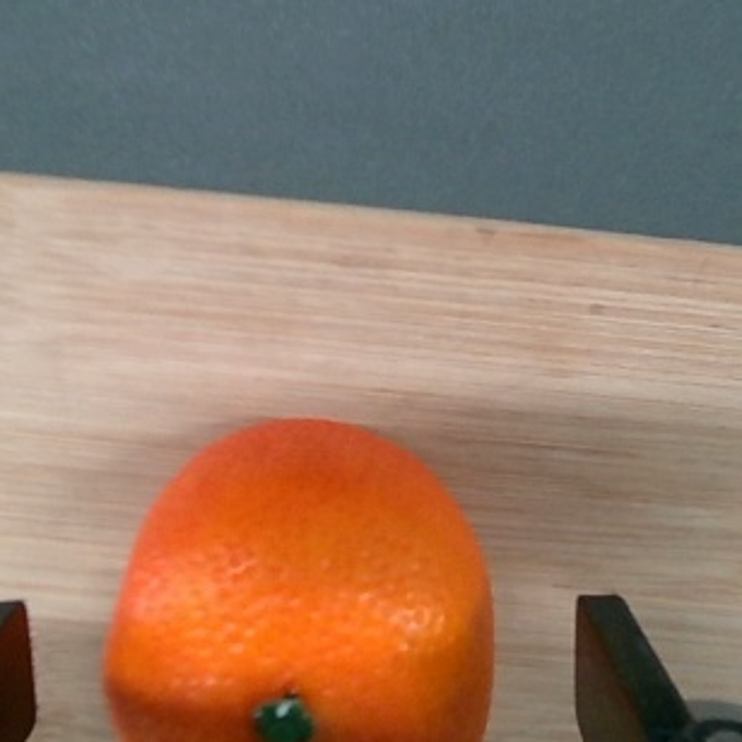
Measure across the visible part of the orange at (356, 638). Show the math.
Physical size ~ 6.0 cm
Edge pixels: (109, 638), (492, 638)
Apparent size = 492 - 109 = 383 px
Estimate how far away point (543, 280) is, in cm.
18.5
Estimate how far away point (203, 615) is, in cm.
13.5
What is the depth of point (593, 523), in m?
0.19
